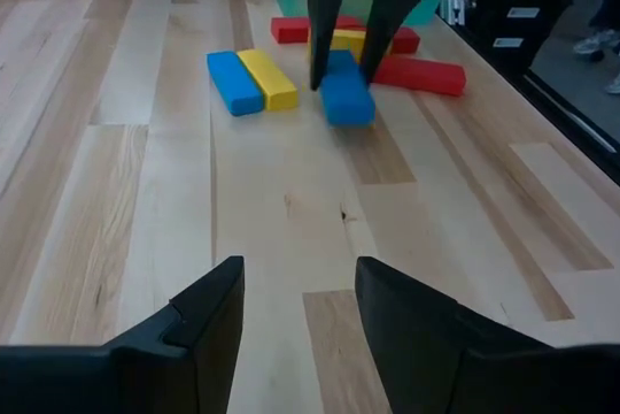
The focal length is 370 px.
Please report the up or down distance, in the wrist camera image, between the gripper's pointing line and the blue block at x=235, y=84. I need it in mm. up 49
How far apart are the fingertips and the red block at x=407, y=73? I need it in mm. 269
You're trying to reach the blue block at x=235, y=84. Move left or right? left
Would you say the yellow block at x=273, y=82 is less than 500 mm from the gripper's fingertips? Return a boolean. true
